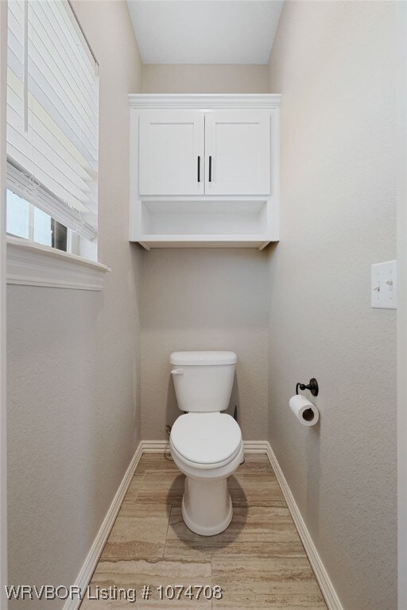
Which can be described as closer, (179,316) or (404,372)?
(404,372)

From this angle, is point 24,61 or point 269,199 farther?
point 269,199

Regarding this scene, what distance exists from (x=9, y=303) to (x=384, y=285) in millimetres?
927

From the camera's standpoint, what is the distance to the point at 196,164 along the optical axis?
1866mm

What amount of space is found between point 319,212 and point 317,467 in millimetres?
1014

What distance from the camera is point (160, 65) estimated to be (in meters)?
2.14

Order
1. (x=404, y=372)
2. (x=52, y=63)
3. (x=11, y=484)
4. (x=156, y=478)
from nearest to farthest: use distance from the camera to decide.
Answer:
(x=404, y=372), (x=11, y=484), (x=52, y=63), (x=156, y=478)

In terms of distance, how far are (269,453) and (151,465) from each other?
794mm

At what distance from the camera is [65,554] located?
1005 mm

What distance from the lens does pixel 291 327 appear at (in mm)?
1592

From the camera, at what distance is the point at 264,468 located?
77.9 inches

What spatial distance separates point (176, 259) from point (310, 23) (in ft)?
4.52

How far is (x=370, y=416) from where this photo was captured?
86 centimetres

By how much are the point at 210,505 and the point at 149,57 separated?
271cm

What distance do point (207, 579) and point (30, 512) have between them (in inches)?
31.5

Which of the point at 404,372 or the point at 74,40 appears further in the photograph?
the point at 74,40

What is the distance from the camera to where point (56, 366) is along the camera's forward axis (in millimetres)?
960

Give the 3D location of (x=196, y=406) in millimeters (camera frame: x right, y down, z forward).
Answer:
(-42, 636, 1938)

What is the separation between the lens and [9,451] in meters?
0.74

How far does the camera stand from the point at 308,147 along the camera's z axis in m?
1.36

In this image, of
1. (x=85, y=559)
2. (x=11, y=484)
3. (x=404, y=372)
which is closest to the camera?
(x=404, y=372)

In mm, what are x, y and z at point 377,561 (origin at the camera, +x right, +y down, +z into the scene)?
(461, 681, 820)

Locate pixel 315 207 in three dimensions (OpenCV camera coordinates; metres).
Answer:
(0.46, -0.40, 1.27)
